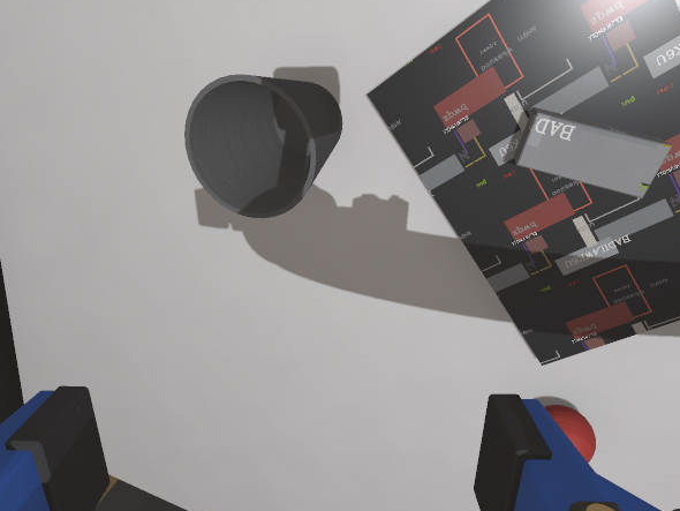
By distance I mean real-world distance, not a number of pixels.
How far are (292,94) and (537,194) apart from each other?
173 mm

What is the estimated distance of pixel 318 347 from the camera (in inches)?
16.40

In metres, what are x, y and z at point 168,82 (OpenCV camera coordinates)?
(-0.131, -0.133, 0.342)

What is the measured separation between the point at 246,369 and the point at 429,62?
335mm

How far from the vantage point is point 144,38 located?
332 mm

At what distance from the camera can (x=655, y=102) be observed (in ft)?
0.830

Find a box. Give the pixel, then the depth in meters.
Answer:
(590, 152), 0.252 meters

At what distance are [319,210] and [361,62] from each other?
11.3cm

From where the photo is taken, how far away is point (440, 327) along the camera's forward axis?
1.216ft

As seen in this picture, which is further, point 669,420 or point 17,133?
point 17,133

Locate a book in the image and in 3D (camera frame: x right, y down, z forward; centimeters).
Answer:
(550, 226), at (14.2, -1.9, 29.9)

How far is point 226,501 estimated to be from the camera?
0.571m

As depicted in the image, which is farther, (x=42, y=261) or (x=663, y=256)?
(x=42, y=261)

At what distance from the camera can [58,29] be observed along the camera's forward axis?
34.7 cm

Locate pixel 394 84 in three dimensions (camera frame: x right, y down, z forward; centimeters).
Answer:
(3.6, -11.0, 28.7)

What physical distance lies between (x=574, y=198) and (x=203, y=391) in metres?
0.410

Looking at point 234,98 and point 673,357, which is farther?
point 673,357

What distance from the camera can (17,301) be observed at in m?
0.508

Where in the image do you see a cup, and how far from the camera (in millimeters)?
(261, 141), 313 millimeters

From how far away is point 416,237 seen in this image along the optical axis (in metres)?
0.342
